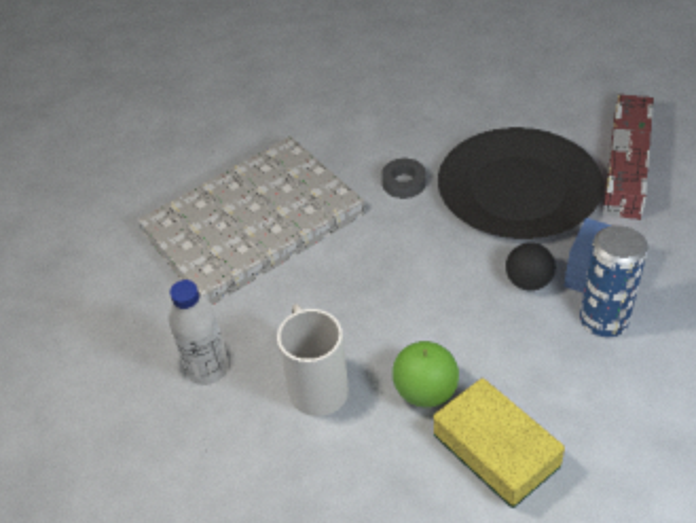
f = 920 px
Question: Check whether the distance from the camera to the ball @ (529, 267) exceeds 2000 mm.
Answer: no

Question: In three-dimensional space, how far apart are the ball @ (529, 267) and the bottle @ (197, 333)?
Answer: around 386 mm

Question: Report the depth value at the sponge @ (498, 441).
Answer: around 943 mm

